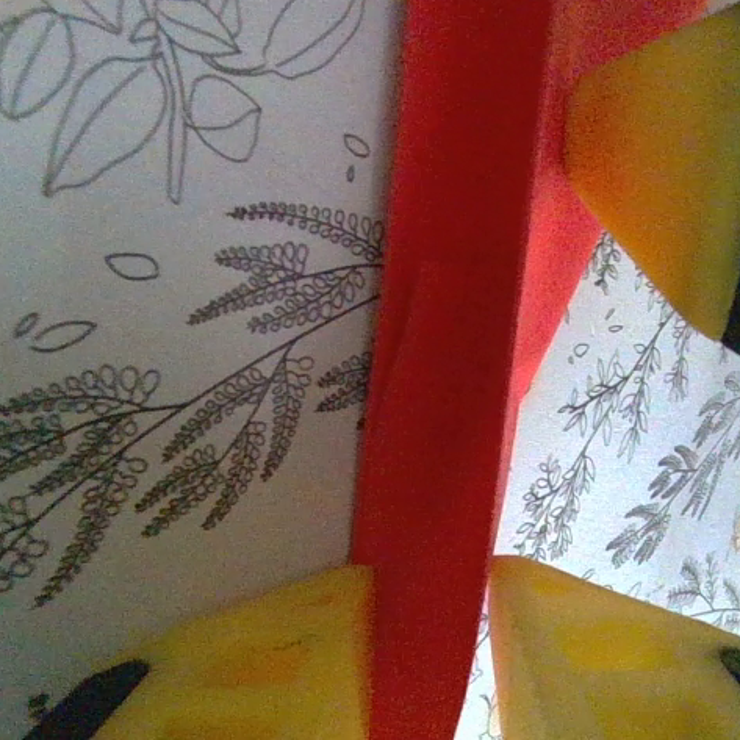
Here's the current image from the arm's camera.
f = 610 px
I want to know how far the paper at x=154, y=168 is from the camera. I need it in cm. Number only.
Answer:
6.7
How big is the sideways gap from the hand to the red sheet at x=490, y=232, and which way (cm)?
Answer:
0.8 right
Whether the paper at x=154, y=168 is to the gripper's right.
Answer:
No.
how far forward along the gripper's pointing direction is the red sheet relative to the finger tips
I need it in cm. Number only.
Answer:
1.5
